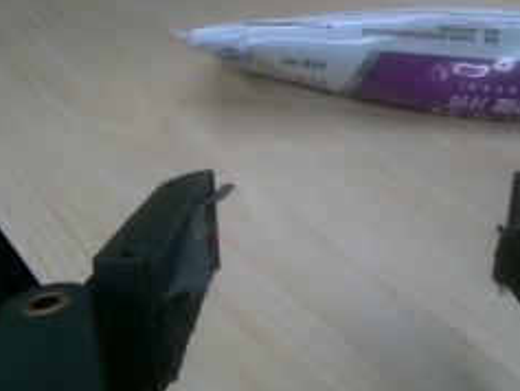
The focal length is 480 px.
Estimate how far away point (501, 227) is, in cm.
14.8
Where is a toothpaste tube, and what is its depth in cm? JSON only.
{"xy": [470, 64], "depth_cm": 16.3}
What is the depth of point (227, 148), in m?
0.185
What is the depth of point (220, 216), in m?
0.167
